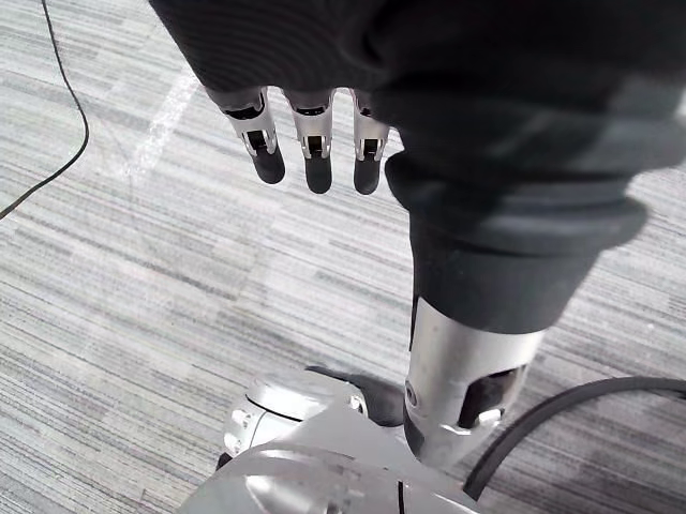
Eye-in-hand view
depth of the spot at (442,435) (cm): 10
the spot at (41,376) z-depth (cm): 57
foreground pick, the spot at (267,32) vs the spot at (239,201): spot at (267,32)
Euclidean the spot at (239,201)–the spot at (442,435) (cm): 62
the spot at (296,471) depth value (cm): 17
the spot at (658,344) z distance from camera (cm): 55
